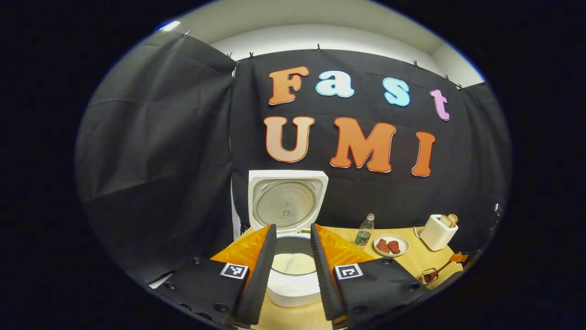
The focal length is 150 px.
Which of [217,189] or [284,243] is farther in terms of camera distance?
[217,189]

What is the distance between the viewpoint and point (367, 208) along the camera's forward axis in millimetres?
765

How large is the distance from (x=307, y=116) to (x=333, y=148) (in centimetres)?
25.9

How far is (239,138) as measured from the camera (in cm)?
95.8

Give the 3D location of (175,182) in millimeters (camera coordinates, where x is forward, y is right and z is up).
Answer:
(566, -595, -94)

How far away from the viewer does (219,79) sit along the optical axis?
0.773m

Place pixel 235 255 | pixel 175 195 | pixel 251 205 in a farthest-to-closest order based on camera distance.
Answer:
pixel 175 195
pixel 251 205
pixel 235 255

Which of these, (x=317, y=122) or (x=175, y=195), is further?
(x=317, y=122)

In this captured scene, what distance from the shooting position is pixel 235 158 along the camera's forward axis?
3.258 ft

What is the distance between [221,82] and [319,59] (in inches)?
27.84

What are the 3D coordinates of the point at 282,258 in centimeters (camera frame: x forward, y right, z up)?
(41.6, -3.4, -36.4)

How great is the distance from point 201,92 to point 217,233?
1076mm

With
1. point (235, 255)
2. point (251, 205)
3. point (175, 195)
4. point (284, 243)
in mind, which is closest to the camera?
point (235, 255)

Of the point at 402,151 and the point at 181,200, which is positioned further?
the point at 402,151

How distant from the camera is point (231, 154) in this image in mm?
996

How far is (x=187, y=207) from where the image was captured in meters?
0.631

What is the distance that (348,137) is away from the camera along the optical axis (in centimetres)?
75.2

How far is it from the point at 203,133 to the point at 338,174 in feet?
2.766

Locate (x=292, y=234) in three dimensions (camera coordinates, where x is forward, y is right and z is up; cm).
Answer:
(44.8, 0.3, -26.5)

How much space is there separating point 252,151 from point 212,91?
563mm

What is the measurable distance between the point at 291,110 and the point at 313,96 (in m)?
0.168

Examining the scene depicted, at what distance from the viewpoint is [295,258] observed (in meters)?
0.420

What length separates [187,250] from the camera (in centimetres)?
55.9
